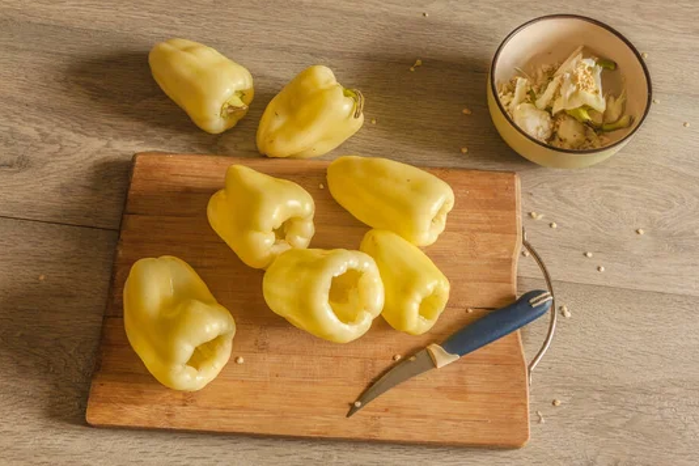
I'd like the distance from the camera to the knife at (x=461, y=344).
It's about 86.0 centimeters away.
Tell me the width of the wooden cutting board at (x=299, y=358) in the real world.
Just about 19.9 centimeters.
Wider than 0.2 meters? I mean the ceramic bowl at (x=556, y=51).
no
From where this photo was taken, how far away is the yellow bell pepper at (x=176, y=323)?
Estimated at 82.3 centimeters.
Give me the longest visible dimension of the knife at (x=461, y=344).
Roughly 17.0 centimeters.
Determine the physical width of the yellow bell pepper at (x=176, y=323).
6.7 centimeters wide.
